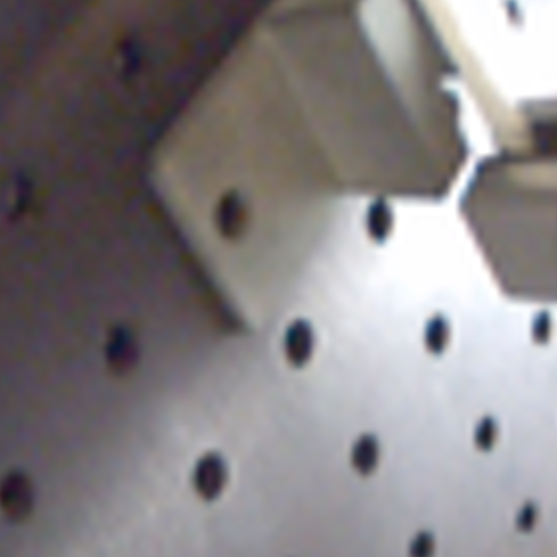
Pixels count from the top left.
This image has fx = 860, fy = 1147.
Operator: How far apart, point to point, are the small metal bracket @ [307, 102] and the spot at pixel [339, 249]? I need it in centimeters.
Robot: 2.4
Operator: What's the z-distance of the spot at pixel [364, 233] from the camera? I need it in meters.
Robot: 0.164
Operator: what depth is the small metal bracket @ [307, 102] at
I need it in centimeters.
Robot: 14.6
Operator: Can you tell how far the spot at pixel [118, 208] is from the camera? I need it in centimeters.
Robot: 13.5
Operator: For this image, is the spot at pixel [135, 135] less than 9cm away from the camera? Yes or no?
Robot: No
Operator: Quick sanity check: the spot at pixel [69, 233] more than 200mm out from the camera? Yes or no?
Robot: No
